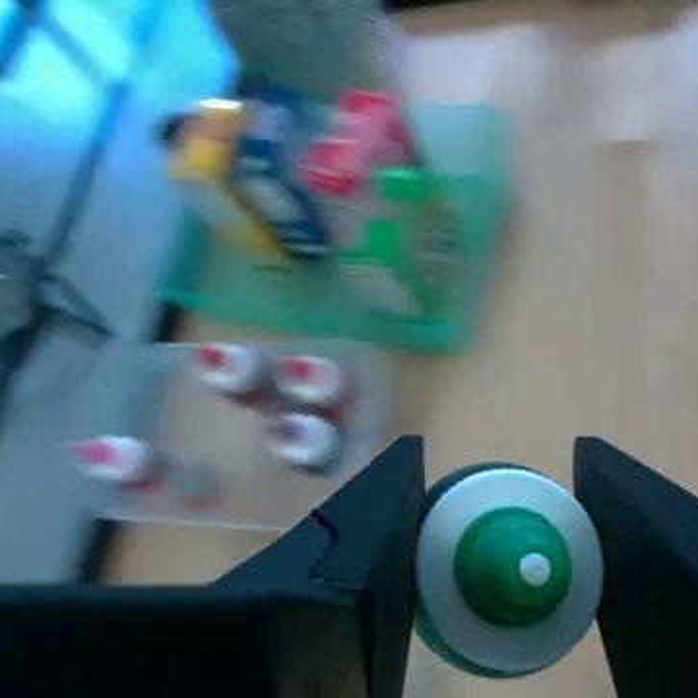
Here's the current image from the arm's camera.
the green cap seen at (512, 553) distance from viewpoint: 8.0 centimeters
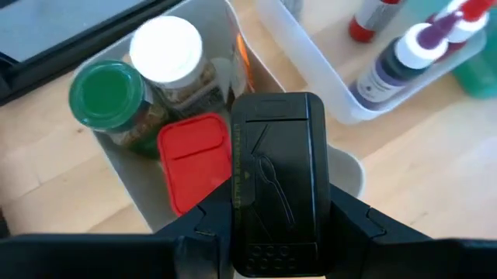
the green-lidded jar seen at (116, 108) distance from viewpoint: 14.7 centimeters
